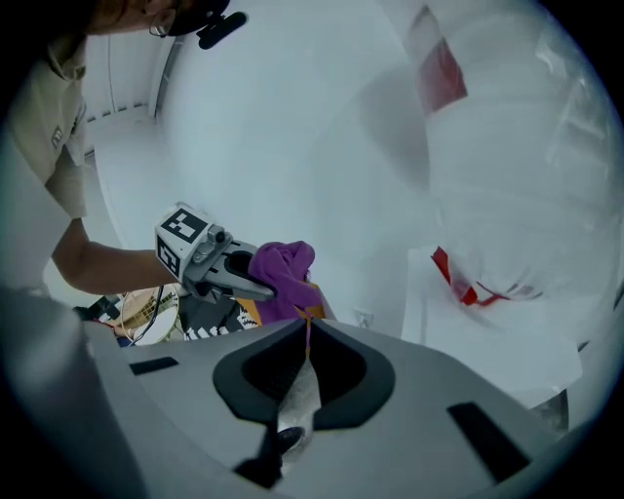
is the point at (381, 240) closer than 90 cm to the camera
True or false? true
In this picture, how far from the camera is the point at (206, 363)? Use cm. 4.6 cm
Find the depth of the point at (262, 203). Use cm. 63.4 cm
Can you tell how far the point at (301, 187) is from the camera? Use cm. 49.7 cm
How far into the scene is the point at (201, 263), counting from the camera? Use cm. 18.3 cm
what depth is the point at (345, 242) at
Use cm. 51.3 cm
